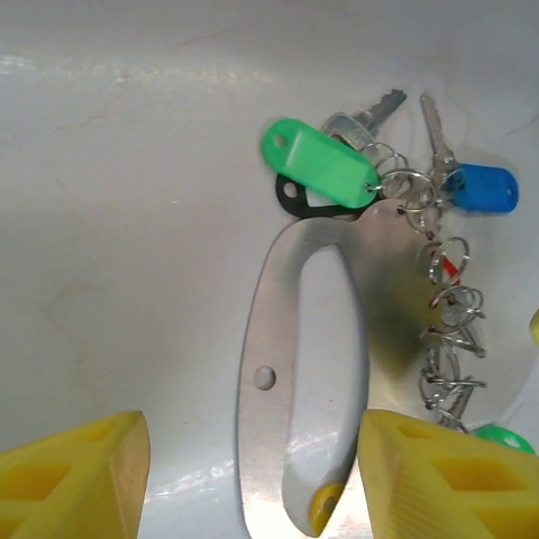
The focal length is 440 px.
### To switch this shot from landscape to portrait, suppose you rotate it a quarter turn to the right, clockwise. Would the green key at x=297, y=151 then sit above or below the silver key at x=444, y=157?
above

### To make space for a caption beside the silver key at x=444, y=157, away from the green key at x=297, y=151, should the image be padded on the left or right edge?
right

